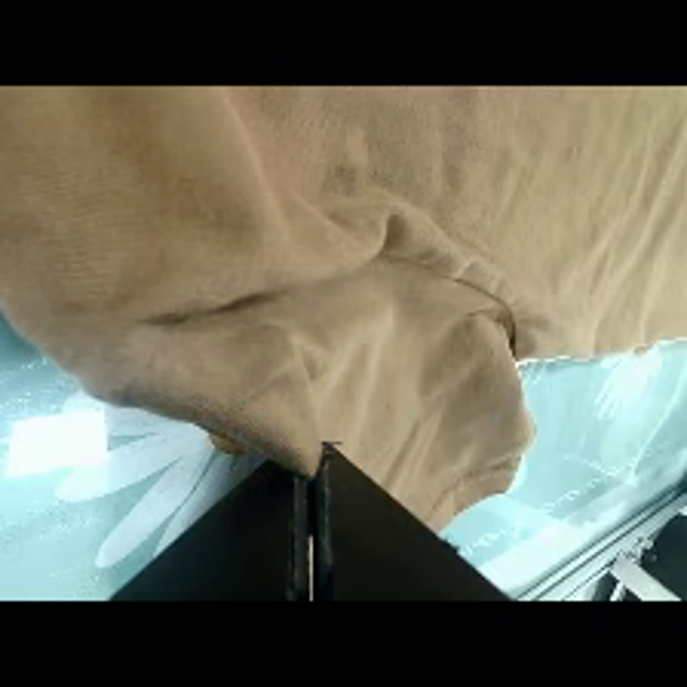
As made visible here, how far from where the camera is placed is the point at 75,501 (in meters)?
0.175

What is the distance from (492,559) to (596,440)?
10.3cm

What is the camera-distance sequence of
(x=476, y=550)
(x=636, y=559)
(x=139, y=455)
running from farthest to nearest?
(x=636, y=559), (x=476, y=550), (x=139, y=455)

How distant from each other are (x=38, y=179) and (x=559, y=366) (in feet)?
0.909

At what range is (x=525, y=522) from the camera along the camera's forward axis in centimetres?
40.7

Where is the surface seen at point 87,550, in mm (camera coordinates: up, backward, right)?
(-49, -184, -58)

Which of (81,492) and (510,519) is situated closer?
(81,492)

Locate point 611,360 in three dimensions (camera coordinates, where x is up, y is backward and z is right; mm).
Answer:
(-3, -399, 158)

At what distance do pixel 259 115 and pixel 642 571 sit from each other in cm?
55.3

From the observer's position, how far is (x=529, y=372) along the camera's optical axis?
0.329 meters

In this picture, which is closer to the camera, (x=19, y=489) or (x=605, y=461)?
(x=19, y=489)

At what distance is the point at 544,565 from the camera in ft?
1.524

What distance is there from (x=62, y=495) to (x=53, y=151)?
81 mm

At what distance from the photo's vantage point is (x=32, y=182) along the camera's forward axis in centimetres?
13.1

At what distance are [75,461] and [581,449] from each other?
0.329 metres

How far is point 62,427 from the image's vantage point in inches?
6.44

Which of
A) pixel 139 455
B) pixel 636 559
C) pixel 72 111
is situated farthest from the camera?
pixel 636 559

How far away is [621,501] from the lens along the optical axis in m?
0.534

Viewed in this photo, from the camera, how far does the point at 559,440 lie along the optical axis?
39.3cm

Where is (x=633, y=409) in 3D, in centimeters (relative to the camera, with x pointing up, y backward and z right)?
(-3.4, -46.4, 19.7)

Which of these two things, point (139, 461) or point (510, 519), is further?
point (510, 519)

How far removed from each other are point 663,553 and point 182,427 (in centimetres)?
54.7

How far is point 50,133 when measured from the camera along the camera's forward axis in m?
0.131
